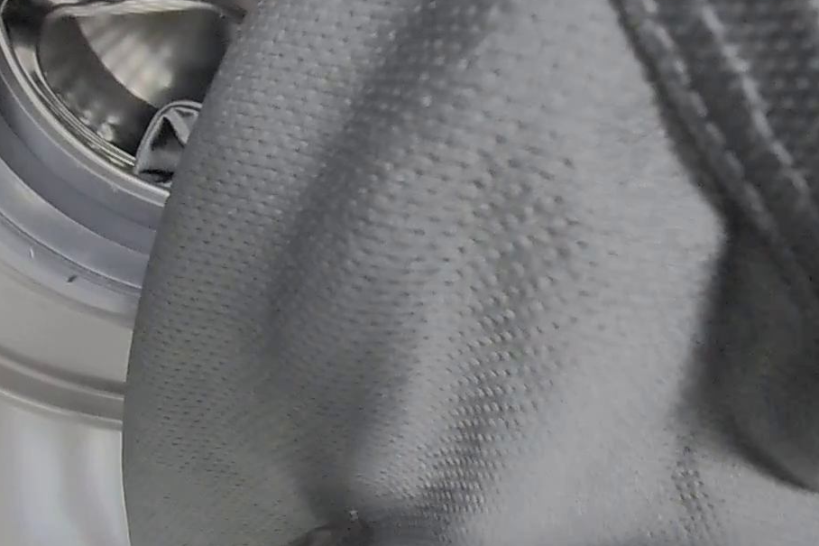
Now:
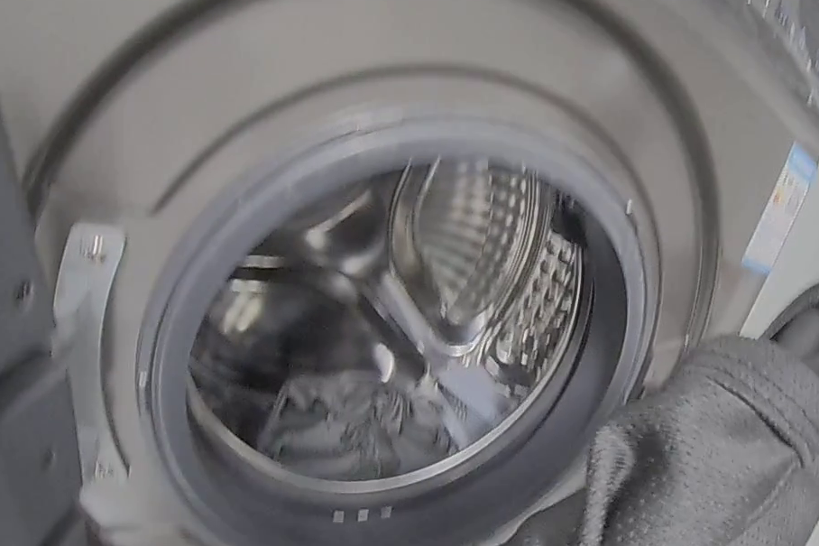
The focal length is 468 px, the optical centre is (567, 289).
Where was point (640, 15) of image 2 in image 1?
out of view
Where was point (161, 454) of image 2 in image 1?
moved
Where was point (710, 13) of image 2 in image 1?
out of view
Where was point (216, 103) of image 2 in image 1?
out of view
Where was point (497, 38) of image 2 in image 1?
out of view
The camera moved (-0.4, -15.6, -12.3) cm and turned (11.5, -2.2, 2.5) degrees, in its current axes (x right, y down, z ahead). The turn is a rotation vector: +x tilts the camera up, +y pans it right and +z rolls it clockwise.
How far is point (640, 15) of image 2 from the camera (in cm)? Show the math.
In image 1: out of view, so can't triangulate
Depth by eye ≈ 22.4 cm
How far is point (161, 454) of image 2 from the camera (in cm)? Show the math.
In image 1: it moved, so can't triangulate
Depth by eye ≈ 17.8 cm
